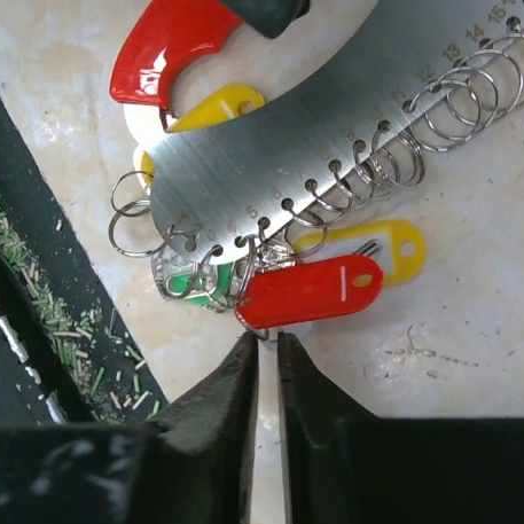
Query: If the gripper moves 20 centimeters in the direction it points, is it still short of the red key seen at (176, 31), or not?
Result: no
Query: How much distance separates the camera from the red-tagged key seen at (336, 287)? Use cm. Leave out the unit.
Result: 14
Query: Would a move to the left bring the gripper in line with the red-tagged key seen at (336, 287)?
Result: no
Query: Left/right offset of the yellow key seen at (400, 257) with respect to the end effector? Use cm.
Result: right: 4
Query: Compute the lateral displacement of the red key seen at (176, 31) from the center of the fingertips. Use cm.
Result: left: 3
